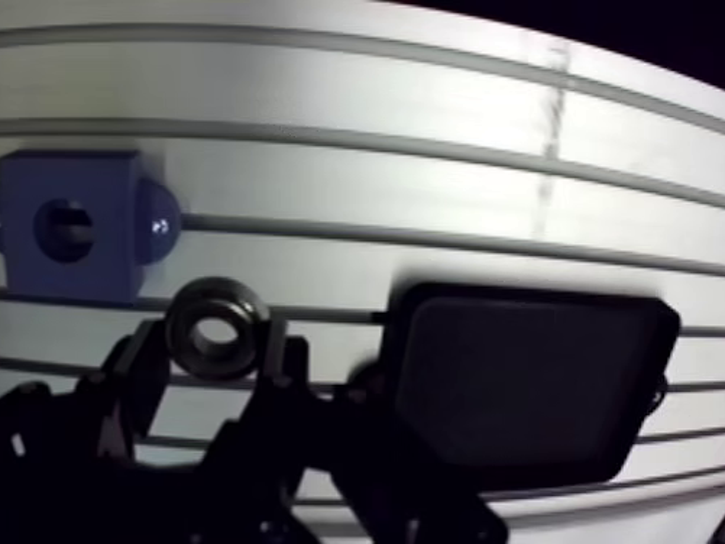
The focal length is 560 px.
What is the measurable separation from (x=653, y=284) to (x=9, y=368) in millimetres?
431

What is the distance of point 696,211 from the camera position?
0.328m

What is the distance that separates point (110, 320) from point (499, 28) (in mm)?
272

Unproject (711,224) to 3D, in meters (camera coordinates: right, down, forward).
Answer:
(0.246, -0.034, 0.333)

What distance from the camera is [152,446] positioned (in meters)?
0.335

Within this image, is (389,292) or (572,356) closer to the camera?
(389,292)

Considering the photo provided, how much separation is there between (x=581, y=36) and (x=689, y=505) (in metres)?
0.440

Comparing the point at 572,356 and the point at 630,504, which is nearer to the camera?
the point at 572,356

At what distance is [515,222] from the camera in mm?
311

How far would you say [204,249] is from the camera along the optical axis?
0.953ft

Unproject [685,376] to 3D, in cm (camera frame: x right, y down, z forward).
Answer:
(25.8, 8.0, 38.2)

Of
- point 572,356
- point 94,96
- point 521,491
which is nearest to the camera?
point 94,96

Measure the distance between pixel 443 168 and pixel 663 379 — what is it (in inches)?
9.36

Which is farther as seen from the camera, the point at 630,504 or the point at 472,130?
the point at 630,504

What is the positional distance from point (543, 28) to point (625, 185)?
0.111 meters

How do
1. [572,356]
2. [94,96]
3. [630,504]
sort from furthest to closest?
1. [630,504]
2. [572,356]
3. [94,96]

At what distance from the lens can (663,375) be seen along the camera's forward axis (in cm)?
35.4

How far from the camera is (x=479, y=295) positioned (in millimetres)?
311

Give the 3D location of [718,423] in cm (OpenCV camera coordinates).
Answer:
(32.6, 13.2, 41.3)

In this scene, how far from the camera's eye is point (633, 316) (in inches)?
13.51

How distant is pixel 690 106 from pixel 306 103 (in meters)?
0.243

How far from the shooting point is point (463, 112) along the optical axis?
0.929 ft

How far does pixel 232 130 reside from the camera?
0.275 meters
